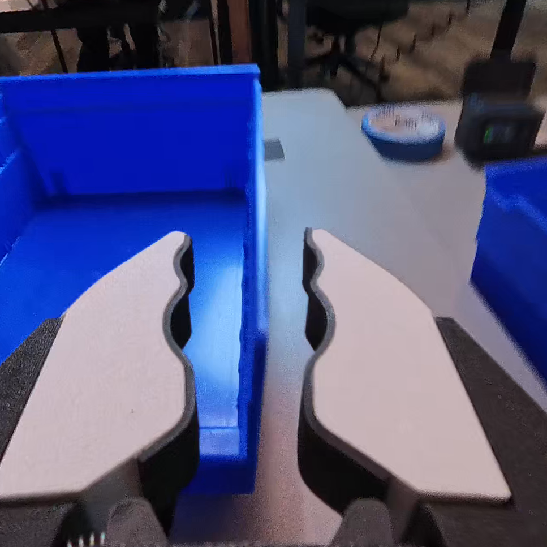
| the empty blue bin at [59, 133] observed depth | 14.6 inches. |
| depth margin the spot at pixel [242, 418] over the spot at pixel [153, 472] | 4.1 inches. |
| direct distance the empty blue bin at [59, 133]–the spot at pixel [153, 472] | 14.7 inches. |
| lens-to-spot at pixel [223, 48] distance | 71.7 inches. |
